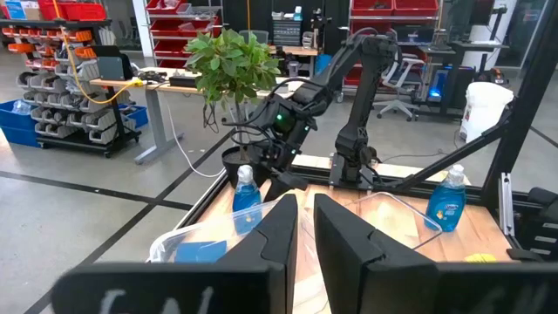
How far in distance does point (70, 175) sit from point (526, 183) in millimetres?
4064

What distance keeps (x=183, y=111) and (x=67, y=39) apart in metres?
1.804

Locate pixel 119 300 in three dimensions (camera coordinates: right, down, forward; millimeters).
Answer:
(-21, 18, 36)

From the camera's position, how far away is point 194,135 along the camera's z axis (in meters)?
3.358

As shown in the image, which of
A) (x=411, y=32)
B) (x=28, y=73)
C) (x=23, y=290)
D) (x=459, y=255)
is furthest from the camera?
(x=411, y=32)

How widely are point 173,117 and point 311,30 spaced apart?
2.524 meters

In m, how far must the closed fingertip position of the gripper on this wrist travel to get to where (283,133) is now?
0.505

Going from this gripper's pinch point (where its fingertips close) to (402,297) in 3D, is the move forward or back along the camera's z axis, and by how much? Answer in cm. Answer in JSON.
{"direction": "back", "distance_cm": 6.5}

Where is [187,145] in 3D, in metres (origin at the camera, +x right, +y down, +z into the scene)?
(-1.040, -0.161, 3.139)

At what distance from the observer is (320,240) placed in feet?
0.307

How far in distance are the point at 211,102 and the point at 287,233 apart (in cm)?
69.3

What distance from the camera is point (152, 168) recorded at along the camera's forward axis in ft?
8.713

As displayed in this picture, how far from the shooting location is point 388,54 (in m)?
0.673

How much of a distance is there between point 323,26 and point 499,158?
4130mm

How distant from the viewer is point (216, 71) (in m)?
0.637

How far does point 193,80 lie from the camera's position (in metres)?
2.232

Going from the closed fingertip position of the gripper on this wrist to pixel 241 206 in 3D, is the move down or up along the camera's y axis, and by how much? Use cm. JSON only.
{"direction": "down", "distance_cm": 8.3}

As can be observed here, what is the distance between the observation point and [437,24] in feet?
12.042

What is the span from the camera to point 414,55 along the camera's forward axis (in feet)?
12.236

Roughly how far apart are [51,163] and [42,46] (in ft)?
3.575

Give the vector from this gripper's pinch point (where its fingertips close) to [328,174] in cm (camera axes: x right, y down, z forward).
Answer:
(13.4, 2.5, 76.1)

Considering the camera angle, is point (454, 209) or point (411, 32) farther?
point (411, 32)

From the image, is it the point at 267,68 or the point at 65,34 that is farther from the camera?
the point at 65,34

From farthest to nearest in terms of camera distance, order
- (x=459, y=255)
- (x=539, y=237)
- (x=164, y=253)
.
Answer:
(x=539, y=237) → (x=459, y=255) → (x=164, y=253)

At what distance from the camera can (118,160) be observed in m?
2.806

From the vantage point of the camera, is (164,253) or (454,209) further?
(454,209)

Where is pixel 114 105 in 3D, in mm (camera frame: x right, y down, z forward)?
(-1663, -544, 2795)
